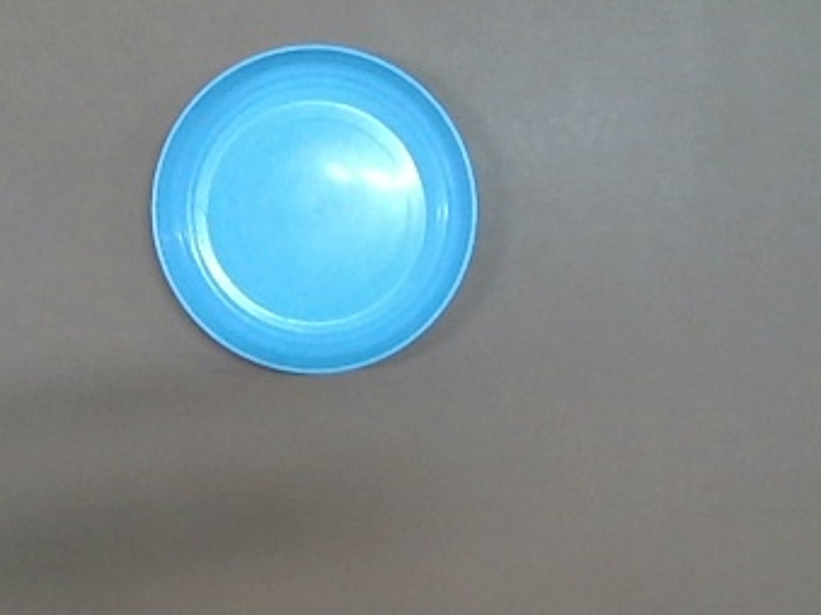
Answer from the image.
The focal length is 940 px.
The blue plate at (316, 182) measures 20 centimeters across.
